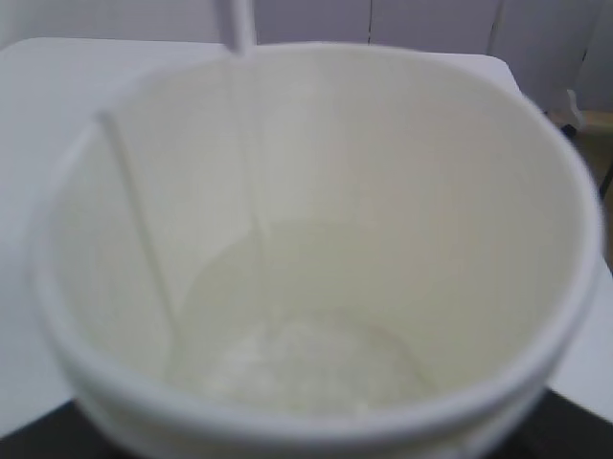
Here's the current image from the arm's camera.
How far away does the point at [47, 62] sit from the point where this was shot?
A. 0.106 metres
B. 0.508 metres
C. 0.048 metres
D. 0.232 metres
B. 0.508 metres
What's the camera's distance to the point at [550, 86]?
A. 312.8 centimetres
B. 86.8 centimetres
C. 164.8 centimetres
C. 164.8 centimetres
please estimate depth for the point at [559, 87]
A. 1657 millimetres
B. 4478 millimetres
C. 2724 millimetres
A. 1657 millimetres
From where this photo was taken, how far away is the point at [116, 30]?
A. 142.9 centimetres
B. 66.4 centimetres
B. 66.4 centimetres
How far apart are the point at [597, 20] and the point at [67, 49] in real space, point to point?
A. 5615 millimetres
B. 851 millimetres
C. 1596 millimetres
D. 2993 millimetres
C. 1596 millimetres
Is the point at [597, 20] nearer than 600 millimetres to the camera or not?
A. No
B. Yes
A. No
